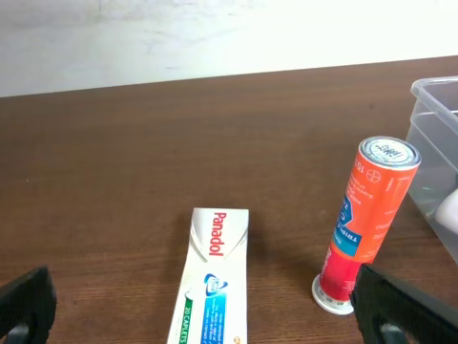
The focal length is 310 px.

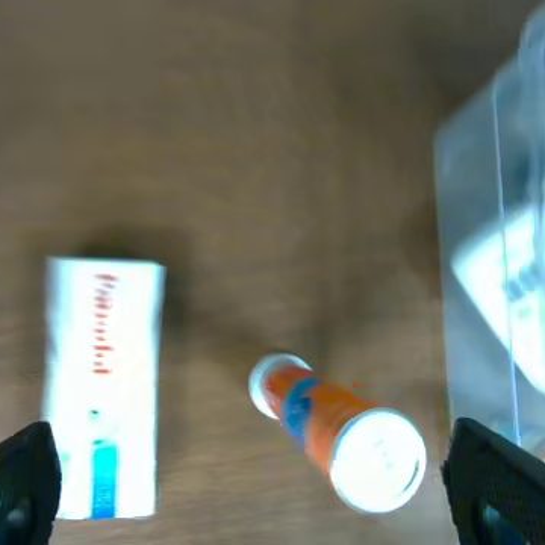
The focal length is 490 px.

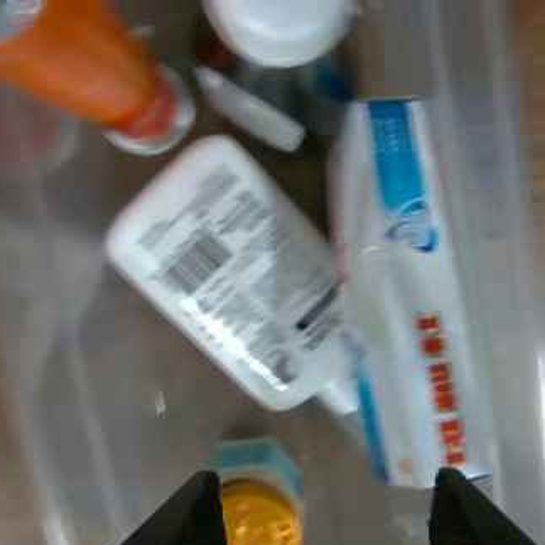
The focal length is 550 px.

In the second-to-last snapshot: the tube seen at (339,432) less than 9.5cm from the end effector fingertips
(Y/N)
Y
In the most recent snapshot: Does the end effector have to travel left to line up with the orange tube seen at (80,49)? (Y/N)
Y
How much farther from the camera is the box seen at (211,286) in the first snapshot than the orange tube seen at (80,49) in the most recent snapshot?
12cm
